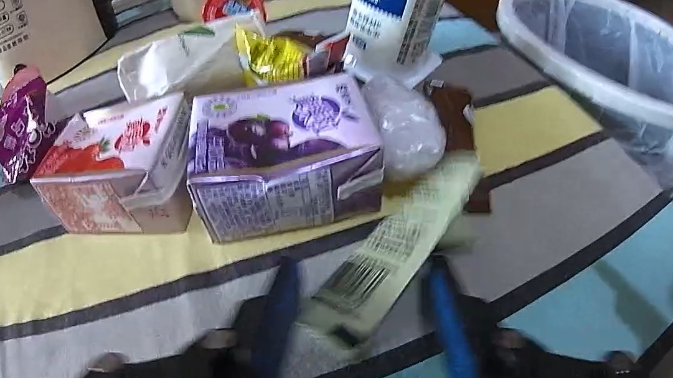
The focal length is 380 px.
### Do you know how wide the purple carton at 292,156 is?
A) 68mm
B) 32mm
A

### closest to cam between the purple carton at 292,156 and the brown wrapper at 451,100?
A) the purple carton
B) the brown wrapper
A

